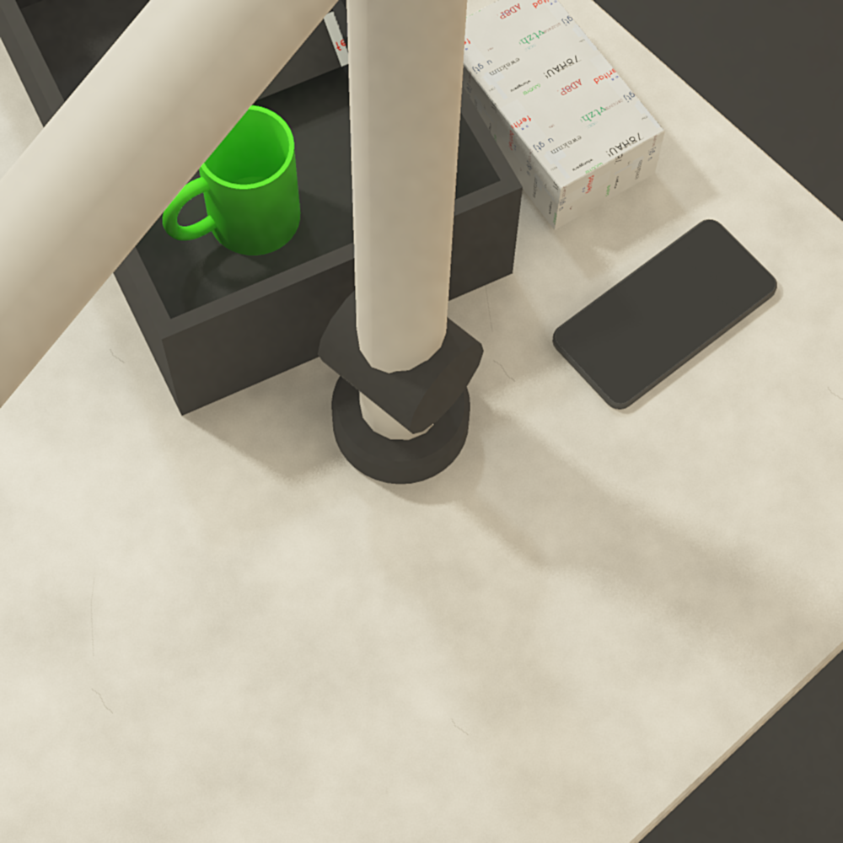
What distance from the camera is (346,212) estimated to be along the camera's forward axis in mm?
1364

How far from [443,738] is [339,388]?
9.72 inches

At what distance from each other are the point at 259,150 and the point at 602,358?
0.288 m

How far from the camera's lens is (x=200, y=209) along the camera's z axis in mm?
1364

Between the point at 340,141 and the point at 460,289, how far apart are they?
156 millimetres

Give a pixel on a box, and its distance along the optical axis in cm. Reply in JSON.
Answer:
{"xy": [556, 107], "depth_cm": 133.7}

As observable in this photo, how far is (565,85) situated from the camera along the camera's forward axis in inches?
52.95

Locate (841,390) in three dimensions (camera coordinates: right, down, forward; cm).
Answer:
(29.6, -2.2, 131.3)

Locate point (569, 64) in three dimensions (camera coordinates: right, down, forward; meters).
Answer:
(0.107, -0.259, 1.352)

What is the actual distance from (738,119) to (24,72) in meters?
1.372

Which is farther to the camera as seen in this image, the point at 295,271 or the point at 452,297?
the point at 452,297

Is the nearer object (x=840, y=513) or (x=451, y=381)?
(x=451, y=381)

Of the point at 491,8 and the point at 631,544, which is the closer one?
the point at 631,544

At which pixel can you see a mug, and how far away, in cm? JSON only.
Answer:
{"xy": [245, 206], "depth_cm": 128.6}

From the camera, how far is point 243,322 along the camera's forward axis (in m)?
1.221

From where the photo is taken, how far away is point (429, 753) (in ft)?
3.951

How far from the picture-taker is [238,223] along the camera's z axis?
1.309m

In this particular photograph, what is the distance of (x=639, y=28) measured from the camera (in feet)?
8.404

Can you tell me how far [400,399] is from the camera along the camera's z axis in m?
1.164
